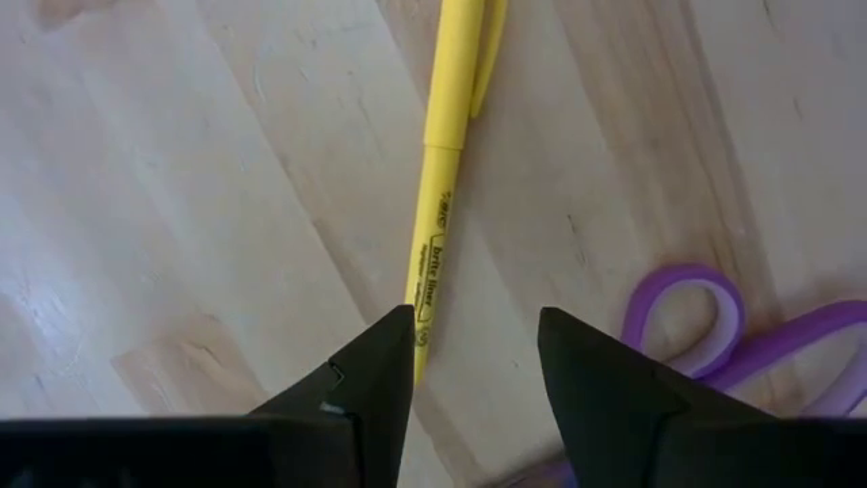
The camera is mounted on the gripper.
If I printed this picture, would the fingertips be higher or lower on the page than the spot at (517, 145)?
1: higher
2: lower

2: lower

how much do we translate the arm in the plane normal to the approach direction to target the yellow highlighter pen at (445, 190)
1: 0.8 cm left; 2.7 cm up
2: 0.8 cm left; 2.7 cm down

1: 0.8 cm left; 2.7 cm up

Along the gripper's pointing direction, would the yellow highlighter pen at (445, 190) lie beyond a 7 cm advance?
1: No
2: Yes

1: No

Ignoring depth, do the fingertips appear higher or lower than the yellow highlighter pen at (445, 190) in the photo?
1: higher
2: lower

2: lower

